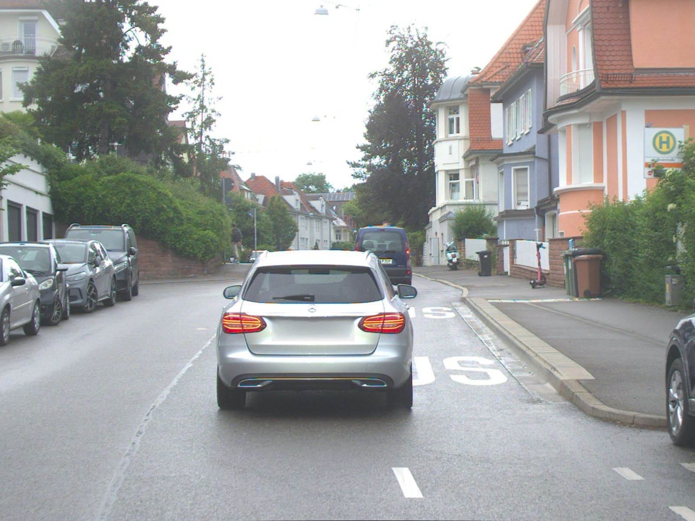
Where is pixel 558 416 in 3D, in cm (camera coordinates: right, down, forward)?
(187, 137, 1313)

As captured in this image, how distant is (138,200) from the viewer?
53.3m

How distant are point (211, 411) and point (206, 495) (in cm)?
390

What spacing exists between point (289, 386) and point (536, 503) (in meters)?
4.02

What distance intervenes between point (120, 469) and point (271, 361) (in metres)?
2.69

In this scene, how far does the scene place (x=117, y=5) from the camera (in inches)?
2367

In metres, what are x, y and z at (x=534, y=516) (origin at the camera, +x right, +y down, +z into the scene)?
(1.03, 1.41, 8.22)

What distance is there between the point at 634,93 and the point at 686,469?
107 ft

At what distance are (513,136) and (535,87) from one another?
37.8ft

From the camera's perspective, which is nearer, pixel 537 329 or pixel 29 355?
pixel 29 355

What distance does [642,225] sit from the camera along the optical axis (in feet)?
101

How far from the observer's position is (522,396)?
14894mm

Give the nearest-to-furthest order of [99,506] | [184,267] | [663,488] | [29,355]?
1. [99,506]
2. [663,488]
3. [29,355]
4. [184,267]

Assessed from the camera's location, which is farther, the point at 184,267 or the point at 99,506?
the point at 184,267

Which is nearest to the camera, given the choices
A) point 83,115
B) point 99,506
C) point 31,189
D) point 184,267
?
point 99,506

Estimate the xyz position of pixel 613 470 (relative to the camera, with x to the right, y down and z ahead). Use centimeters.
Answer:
(181, 142, 1013)

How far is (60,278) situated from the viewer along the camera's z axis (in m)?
27.4

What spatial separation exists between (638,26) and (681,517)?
35.8 metres

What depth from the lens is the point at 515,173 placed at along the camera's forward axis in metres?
60.3

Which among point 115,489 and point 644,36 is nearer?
point 115,489

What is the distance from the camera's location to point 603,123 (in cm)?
4494

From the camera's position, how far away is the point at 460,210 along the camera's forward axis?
7195cm

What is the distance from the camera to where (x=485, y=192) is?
245ft
